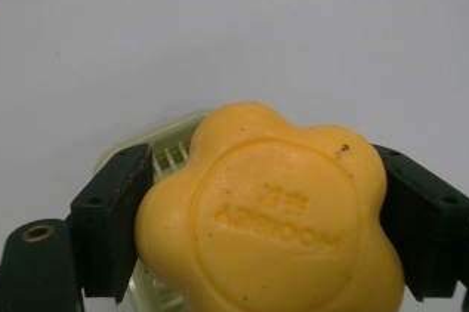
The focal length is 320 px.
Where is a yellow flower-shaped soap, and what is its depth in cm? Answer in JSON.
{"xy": [261, 235], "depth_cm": 6.6}
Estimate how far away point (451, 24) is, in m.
0.254
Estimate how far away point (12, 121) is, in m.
0.220
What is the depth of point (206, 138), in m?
0.077
